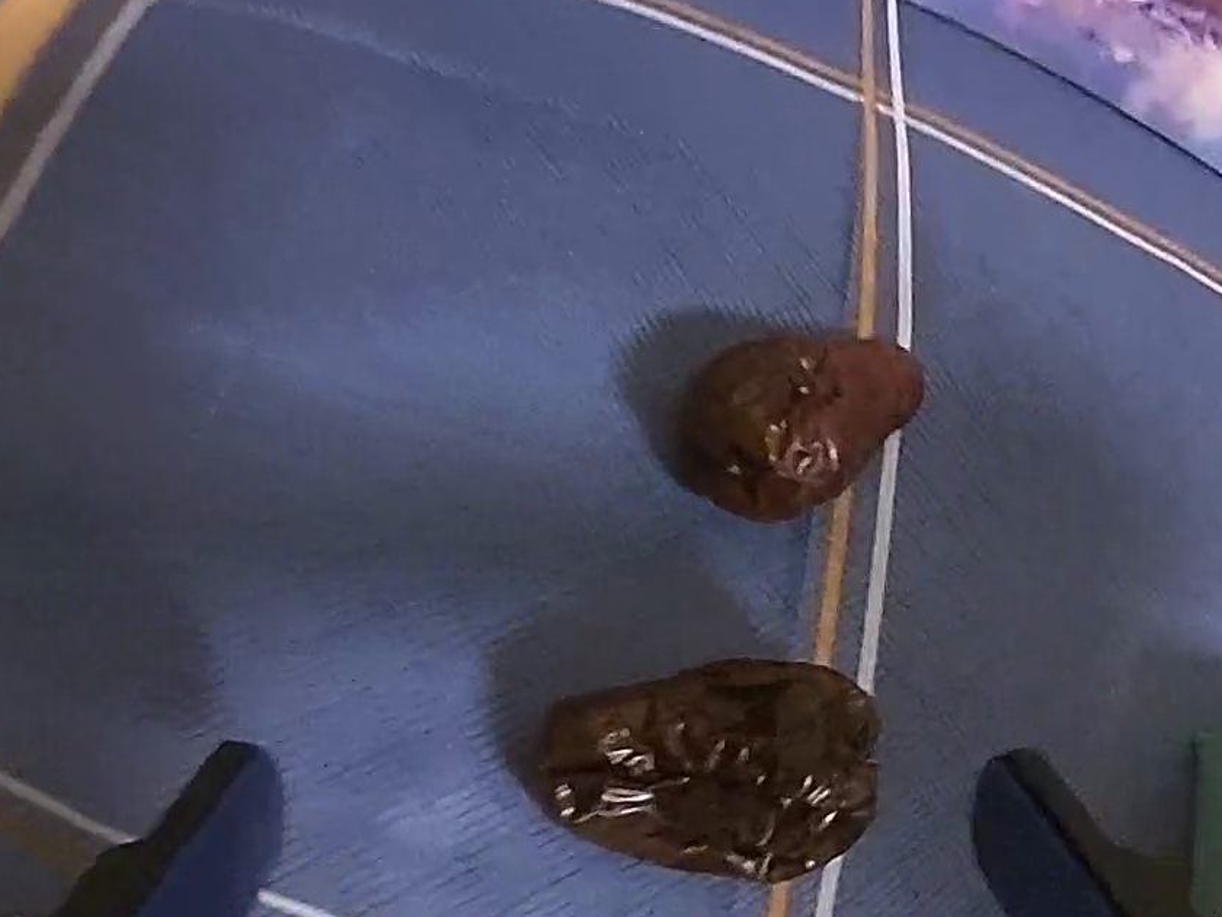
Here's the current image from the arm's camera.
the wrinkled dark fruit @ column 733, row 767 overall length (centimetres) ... 5.3
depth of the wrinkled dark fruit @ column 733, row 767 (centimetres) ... 13.1
